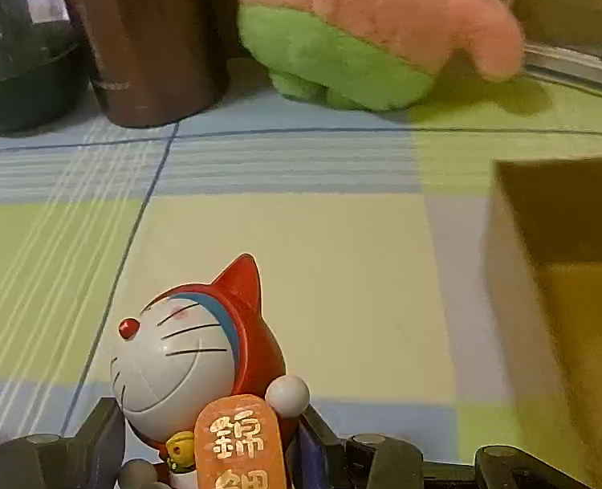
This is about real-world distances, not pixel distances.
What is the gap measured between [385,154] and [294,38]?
9.7cm

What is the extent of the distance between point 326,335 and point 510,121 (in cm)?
22.4

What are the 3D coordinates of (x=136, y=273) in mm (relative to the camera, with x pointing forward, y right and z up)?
(325, -91, -16)

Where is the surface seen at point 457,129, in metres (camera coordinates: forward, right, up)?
(0.402, 0.110, 0.079)

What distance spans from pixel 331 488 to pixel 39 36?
0.462 metres

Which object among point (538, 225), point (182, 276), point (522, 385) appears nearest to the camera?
point (522, 385)

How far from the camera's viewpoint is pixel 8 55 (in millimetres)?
430

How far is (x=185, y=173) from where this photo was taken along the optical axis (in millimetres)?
394

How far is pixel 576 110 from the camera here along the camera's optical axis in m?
0.410

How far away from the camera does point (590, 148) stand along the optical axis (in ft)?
1.234

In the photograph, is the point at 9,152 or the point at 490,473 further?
the point at 9,152

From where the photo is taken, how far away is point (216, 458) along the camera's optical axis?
109mm

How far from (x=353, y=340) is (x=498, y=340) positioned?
68mm

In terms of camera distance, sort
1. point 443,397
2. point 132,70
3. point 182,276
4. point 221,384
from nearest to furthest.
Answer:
point 221,384
point 443,397
point 182,276
point 132,70

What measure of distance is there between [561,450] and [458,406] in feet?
0.254

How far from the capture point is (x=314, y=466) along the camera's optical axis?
3.96 inches

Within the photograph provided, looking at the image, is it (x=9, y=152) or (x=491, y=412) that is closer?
(x=491, y=412)

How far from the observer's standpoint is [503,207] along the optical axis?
0.783 feet

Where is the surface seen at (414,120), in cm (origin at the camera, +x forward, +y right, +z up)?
(41.3, 8.1, 8.6)

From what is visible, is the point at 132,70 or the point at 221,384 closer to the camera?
the point at 221,384

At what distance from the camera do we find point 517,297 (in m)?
0.224

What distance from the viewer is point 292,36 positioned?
38.6 centimetres

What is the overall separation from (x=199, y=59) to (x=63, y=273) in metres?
0.200
